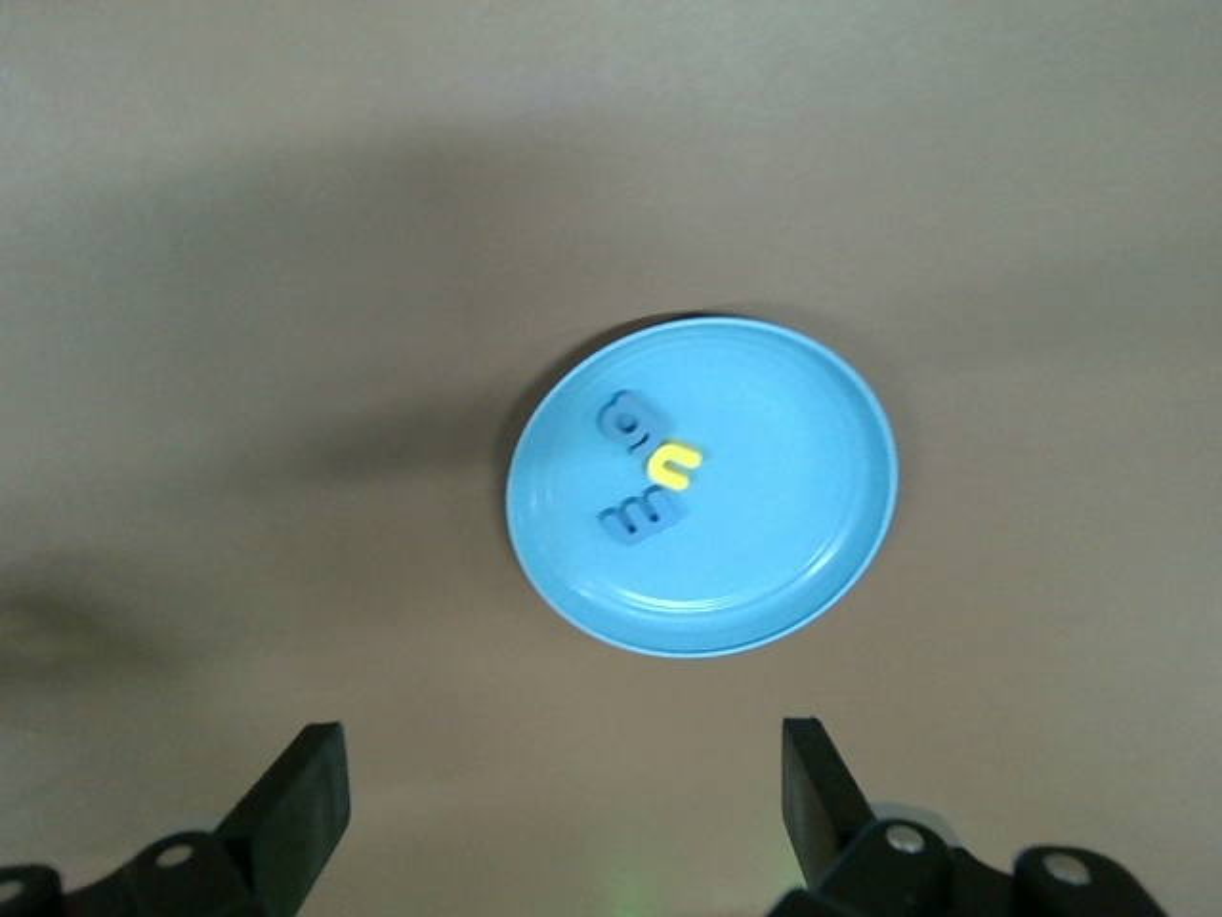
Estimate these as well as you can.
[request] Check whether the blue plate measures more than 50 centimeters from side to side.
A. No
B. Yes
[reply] A.
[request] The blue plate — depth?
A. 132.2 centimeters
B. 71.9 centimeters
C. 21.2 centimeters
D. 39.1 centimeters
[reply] D.
